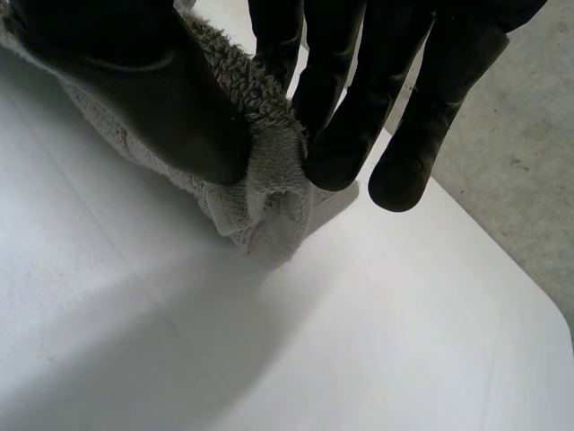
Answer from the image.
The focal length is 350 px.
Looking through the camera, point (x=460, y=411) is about 28.0 centimeters away.
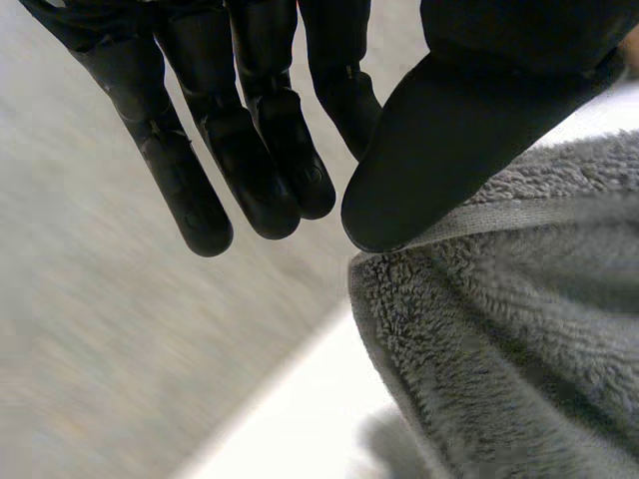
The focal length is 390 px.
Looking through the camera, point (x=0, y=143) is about 45.0 centimeters away.
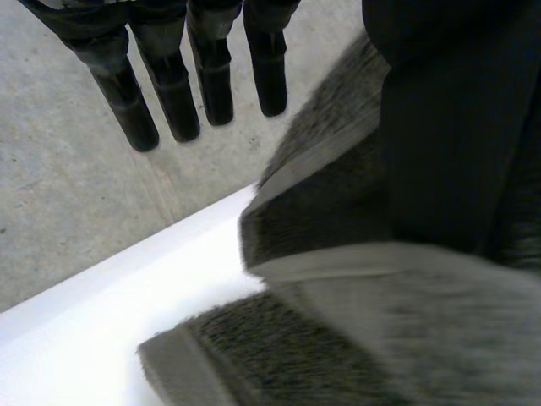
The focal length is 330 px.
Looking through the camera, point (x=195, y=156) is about 59.3 centimeters away.
